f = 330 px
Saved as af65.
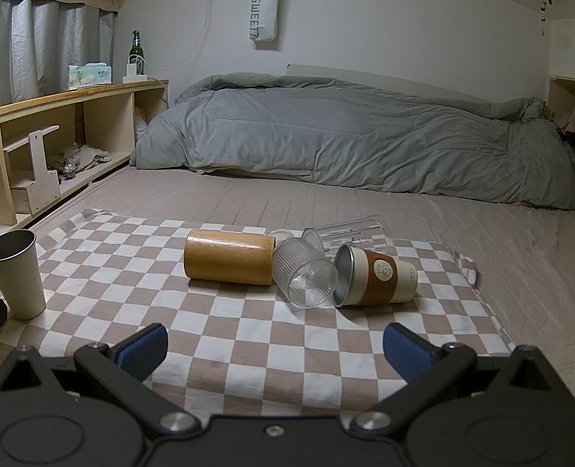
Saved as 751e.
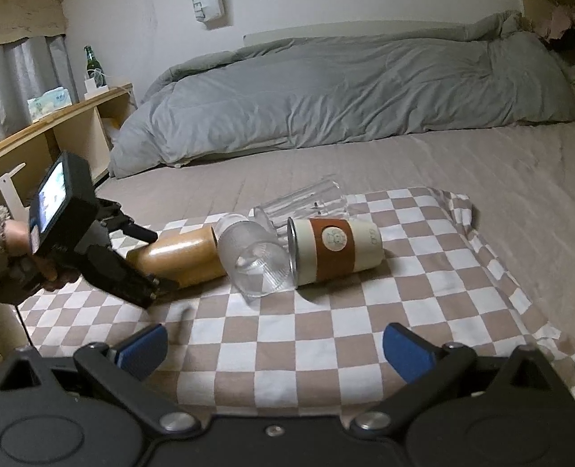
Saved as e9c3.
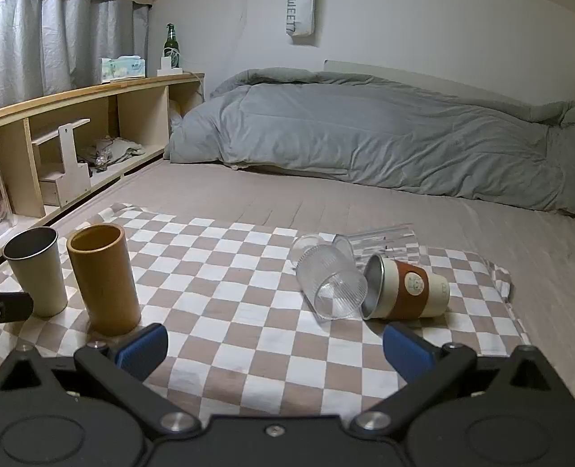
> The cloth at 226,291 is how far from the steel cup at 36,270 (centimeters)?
Looks like 26.2 cm.
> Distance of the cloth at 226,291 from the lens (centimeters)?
Its depth is about 45.5 cm.
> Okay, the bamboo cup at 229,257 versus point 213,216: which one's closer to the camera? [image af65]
The bamboo cup at 229,257, by the look of it.
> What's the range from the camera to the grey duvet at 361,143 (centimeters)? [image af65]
It's 116.1 cm away.
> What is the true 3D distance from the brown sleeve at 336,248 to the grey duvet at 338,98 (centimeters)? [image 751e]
~85.2 cm
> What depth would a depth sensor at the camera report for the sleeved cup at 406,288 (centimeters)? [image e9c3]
It's 38.0 cm away.
